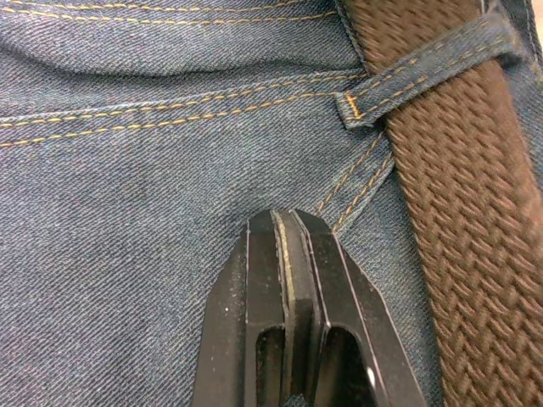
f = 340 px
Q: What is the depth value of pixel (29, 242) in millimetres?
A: 83 millimeters
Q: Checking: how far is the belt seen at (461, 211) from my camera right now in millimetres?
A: 90 millimeters
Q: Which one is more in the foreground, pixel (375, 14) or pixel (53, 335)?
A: Pixel (53, 335)
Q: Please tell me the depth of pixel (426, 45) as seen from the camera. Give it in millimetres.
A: 95 millimeters
